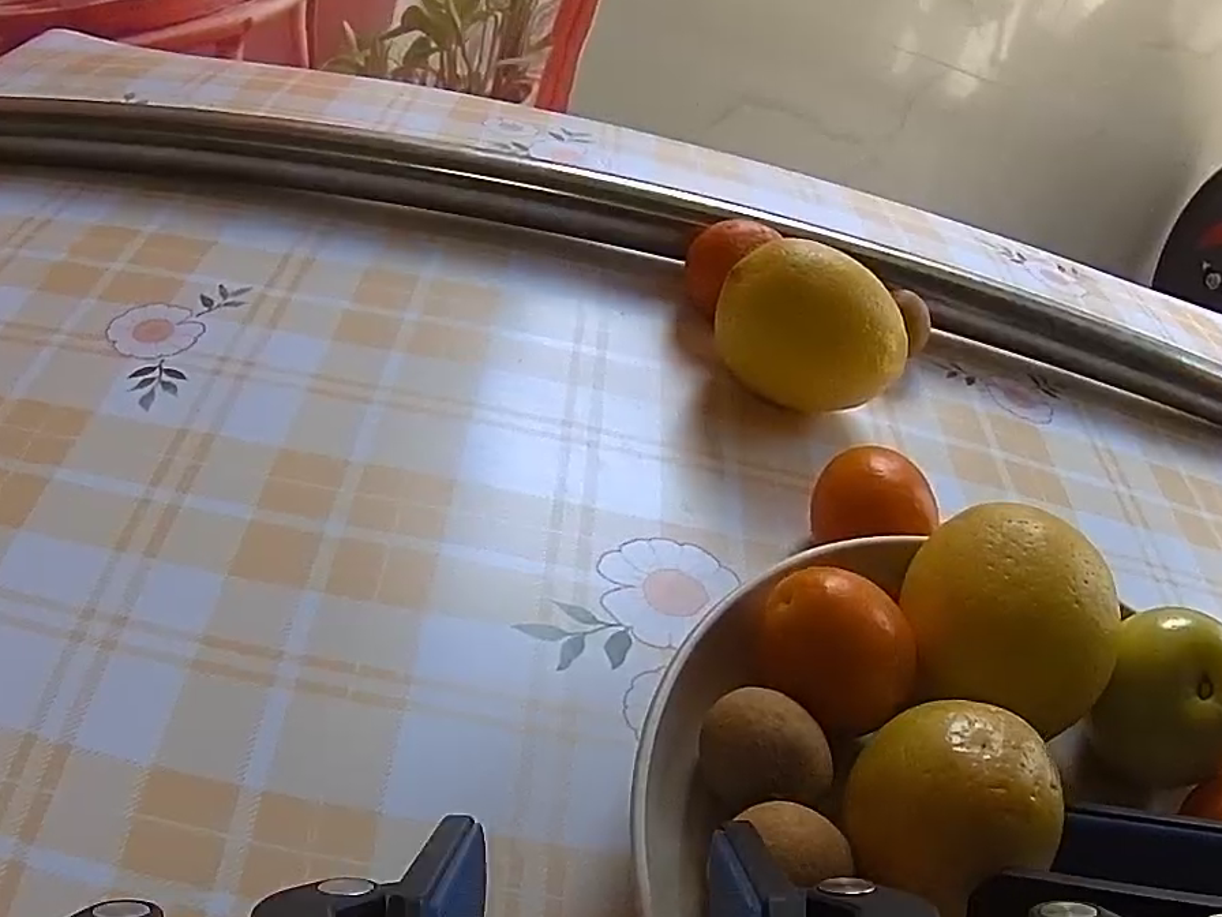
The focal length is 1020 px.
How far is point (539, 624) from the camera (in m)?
0.243
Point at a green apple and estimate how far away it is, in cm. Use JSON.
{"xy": [1174, 710], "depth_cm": 21.7}
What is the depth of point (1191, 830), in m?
0.176
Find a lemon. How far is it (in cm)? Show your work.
Position in the image: (812, 333)
Opposite edges: (724, 285), (900, 373)
Size in pixels = √((900 - 724)² + (373 - 285)²) = 197 px
True size ≈ 6.3 cm
Depth = focal length × true size / size in pixels = 1020 × 6.3 / 197 = 32.6 cm
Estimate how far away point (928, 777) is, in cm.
17.6
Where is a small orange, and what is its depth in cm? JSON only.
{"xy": [872, 487], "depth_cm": 26.5}
